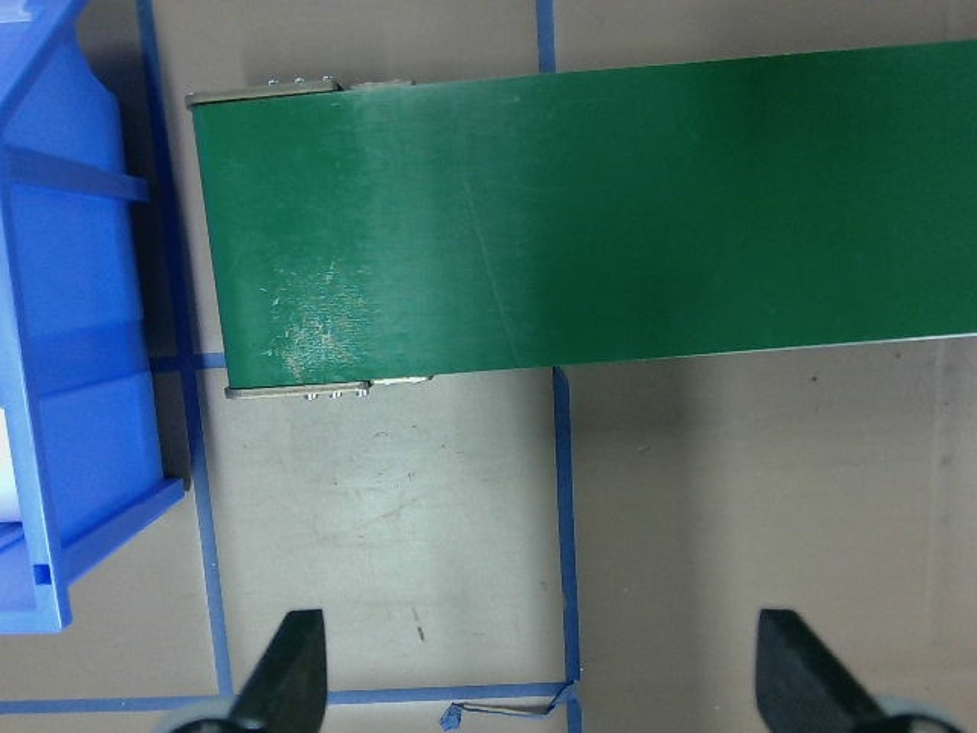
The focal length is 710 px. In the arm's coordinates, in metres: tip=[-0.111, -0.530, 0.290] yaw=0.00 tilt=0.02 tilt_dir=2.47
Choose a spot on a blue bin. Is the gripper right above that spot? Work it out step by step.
Blue bin: pixel (83, 484)
Going straight down, the gripper lands at: (523, 412)
Error right in the picture ≈ -0.234 m
Error up in the picture ≈ -0.020 m
Picture right, in the arm's axes = (cos(yaw), sin(yaw)) = (cos(0.00), sin(0.00)) = (1.000, 0.000)
Picture up, in the arm's axes = (-sin(yaw), cos(yaw)) = (0.000, 1.000)
Move = error right × picture right + error up × picture up = -0.234 × (1.000, 0.000) + (-0.020) × (0.000, 1.000) = (-0.234, -0.020) m
New position = tip + move = (-0.111, -0.530) + (-0.234, -0.020) = (-0.345, -0.550) m
Length of the move = √((-0.234)² + (-0.020)²) = 0.235 m
Lined up (within 0.02 m)? 0.235 ≥ 0.02, so no
